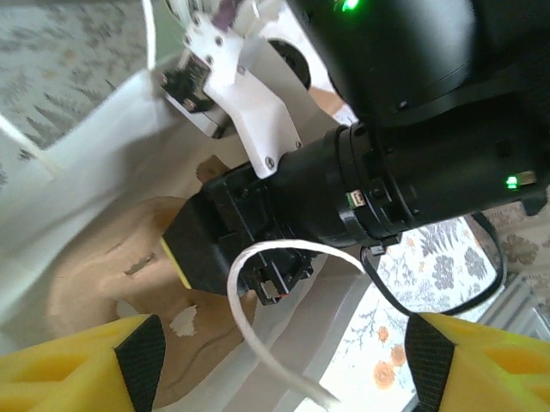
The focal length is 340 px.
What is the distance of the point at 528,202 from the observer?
13.4 cm

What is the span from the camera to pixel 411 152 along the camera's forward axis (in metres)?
0.13

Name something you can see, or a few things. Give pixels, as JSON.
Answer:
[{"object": "carrier", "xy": [103, 266]}, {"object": "white bag handle", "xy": [235, 292]}]

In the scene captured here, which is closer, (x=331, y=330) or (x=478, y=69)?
(x=478, y=69)

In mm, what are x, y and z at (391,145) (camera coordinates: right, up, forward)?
(45, 24, 133)

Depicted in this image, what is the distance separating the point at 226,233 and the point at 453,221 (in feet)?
1.95

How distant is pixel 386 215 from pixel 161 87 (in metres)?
0.13

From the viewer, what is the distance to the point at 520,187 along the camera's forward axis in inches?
4.68

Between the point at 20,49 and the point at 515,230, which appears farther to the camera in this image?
the point at 515,230

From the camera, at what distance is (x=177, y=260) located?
189 millimetres

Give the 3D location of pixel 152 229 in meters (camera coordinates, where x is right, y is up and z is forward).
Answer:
(-0.078, -0.014, 0.207)

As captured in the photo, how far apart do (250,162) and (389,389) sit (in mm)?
443

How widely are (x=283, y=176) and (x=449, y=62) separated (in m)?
0.08

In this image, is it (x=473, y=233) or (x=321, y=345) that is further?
(x=473, y=233)

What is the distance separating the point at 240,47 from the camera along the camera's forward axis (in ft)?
0.51

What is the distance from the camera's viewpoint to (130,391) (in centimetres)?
7.6

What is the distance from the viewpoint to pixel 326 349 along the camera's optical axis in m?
0.17

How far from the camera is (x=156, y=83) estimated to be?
0.17 meters
